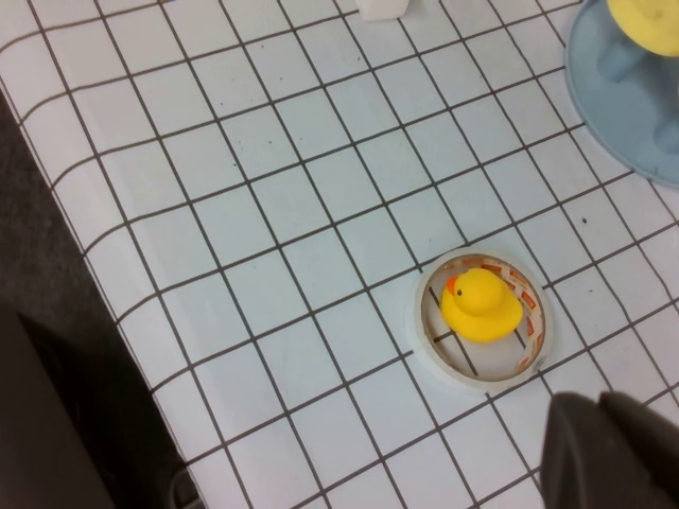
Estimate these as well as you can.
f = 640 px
* **the yellow duck near (480, 305) depth:** 15.2 inches.
* **Euclidean distance the yellow duck near (480, 305) to pixel (204, 174):** 7.6 inches.
* **pixel (319, 396) to pixel (139, 463) dist:** 27.6 inches.
* **farther target (pixel (44, 280), pixel (556, 277)):** Pixel (44, 280).
